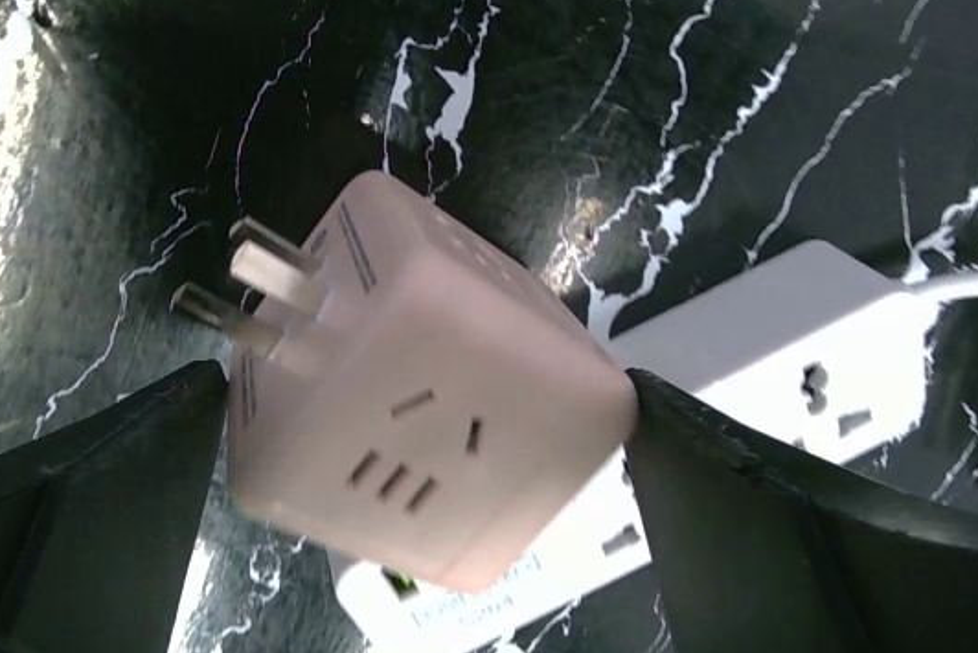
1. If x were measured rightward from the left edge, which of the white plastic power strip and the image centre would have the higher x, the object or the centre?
the object
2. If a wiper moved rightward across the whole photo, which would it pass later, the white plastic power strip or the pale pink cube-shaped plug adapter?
the white plastic power strip
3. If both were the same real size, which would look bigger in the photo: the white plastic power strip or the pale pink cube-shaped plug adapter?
the pale pink cube-shaped plug adapter
